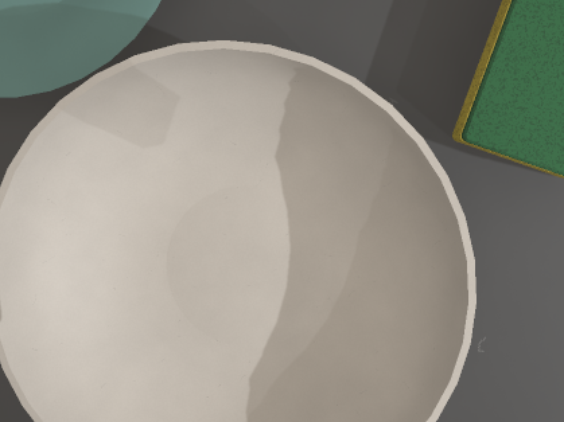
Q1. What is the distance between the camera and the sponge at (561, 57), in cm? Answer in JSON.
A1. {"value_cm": 22.2}

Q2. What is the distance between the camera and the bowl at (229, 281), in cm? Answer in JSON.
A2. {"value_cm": 27.8}

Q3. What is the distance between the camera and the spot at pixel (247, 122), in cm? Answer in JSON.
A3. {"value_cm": 25.9}

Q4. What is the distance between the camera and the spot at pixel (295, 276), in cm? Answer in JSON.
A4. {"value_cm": 27.4}

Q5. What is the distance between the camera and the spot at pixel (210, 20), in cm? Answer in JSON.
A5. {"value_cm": 26.8}

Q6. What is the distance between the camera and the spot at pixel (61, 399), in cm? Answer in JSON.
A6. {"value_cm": 25.8}

